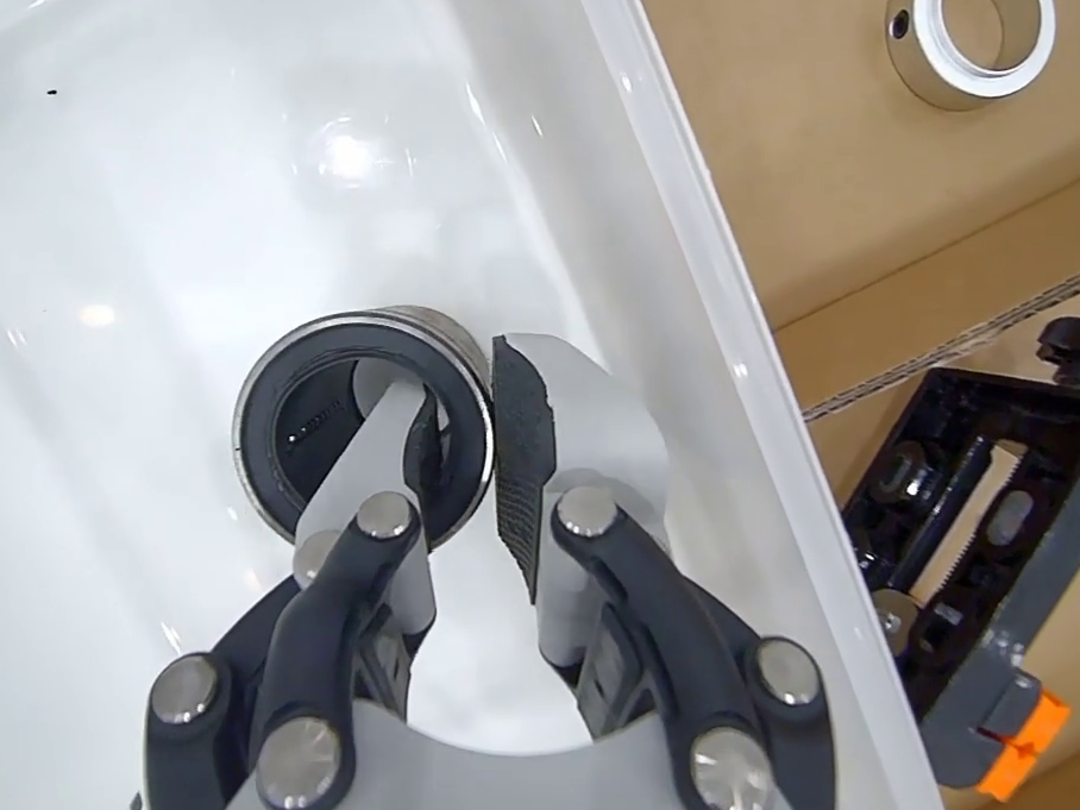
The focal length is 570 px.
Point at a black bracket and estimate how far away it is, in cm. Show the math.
Location: (991, 544)
Endpoints: (858, 485), (1076, 573)
Apparent size = √((1076 − 858)² + (573 − 485)²) = 235 px
Actual size ≈ 6.2 cm
Depth = focal length × actual size / apparent size = 570 × 6.2 / 235 = 15.0 cm
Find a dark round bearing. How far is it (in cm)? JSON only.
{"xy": [265, 438], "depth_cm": 12.4}
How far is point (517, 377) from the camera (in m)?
0.113
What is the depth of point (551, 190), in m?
0.170
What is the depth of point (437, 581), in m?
0.190
